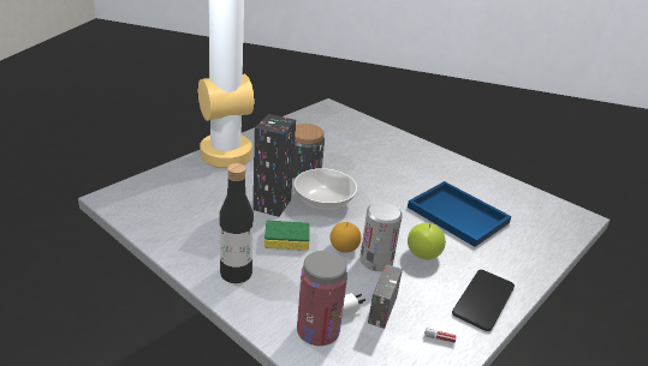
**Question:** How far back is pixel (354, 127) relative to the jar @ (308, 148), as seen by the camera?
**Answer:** approximately 31.1 cm

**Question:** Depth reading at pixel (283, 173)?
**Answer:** approximately 118.7 cm

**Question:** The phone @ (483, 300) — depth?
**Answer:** approximately 106.3 cm

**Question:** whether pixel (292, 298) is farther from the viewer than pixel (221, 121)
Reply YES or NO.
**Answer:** NO

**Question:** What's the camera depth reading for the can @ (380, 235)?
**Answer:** approximately 106.6 cm

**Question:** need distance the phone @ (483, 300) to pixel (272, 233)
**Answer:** approximately 41.6 cm

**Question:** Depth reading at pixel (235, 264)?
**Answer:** approximately 102.8 cm

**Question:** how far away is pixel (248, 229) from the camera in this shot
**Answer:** approximately 100.0 cm

